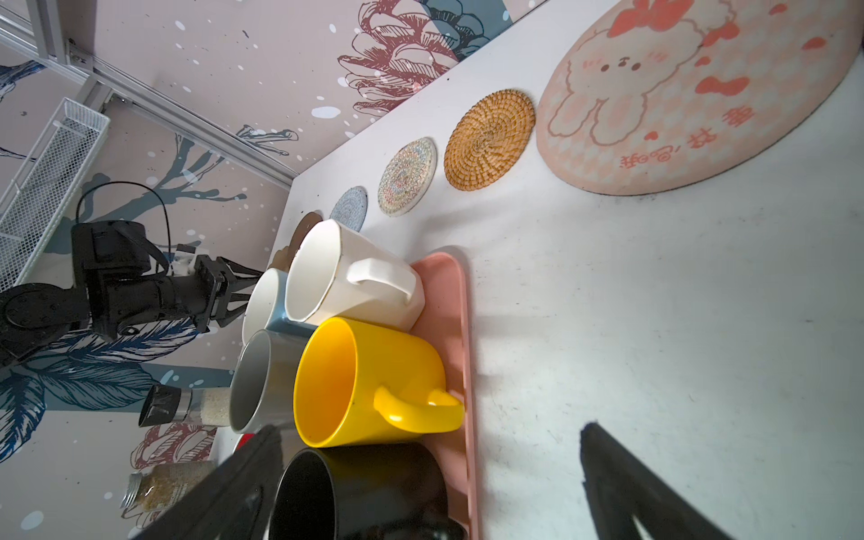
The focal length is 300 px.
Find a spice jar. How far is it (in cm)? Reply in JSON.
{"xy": [157, 488], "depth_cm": 47.4}
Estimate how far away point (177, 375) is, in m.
0.619
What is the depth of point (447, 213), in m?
0.329
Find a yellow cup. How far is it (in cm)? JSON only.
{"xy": [370, 394], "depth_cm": 19.1}
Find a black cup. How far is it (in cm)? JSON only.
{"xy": [352, 492], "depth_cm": 17.9}
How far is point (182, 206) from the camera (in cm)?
64.9
